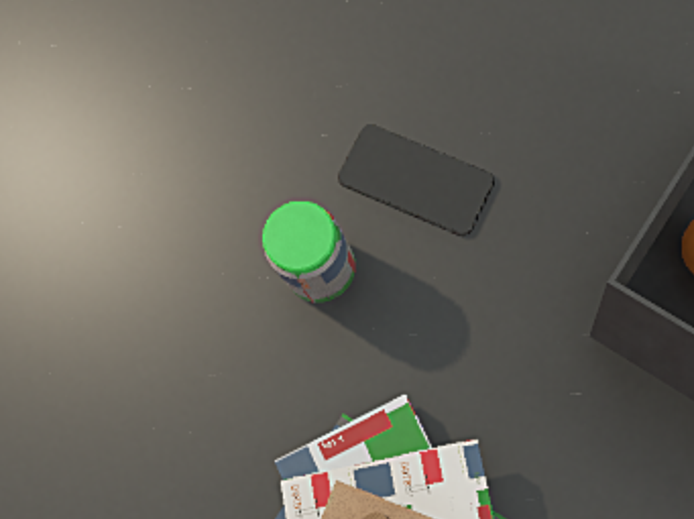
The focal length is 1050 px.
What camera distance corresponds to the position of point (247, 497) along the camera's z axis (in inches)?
42.20

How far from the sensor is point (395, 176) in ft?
3.72

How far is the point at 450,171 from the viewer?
1.12 meters

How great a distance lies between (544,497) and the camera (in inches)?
40.42

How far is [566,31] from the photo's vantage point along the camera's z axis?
1.16 metres

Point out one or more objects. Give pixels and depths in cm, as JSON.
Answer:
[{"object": "phone", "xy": [416, 180], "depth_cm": 112.8}, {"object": "jar", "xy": [308, 251], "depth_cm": 100.3}, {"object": "book", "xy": [408, 485], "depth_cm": 99.6}]
